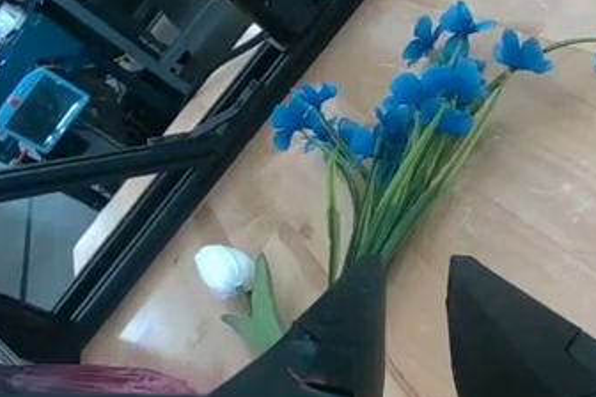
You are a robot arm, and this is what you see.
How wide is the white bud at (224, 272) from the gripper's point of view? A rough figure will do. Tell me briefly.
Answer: For the white bud at (224, 272), the width is 4 cm.
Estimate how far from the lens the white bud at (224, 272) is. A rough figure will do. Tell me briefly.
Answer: The z-distance from the camera to the white bud at (224, 272) is 37 cm.
